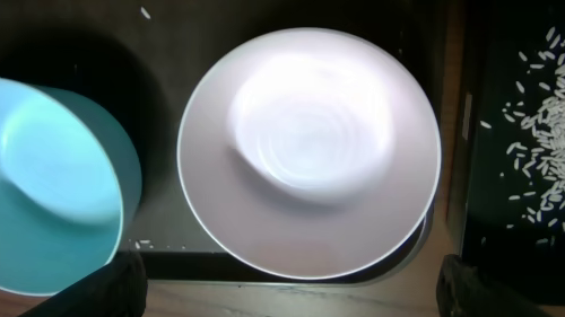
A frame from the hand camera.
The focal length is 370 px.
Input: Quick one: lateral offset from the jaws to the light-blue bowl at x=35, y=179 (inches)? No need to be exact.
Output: left: 6 inches
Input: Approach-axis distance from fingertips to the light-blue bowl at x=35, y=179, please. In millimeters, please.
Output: 131 millimeters
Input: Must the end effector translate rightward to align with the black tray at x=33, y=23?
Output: no
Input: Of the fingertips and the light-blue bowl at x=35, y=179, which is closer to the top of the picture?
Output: the light-blue bowl at x=35, y=179
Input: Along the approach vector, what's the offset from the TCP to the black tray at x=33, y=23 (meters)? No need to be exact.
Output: 0.15 meters
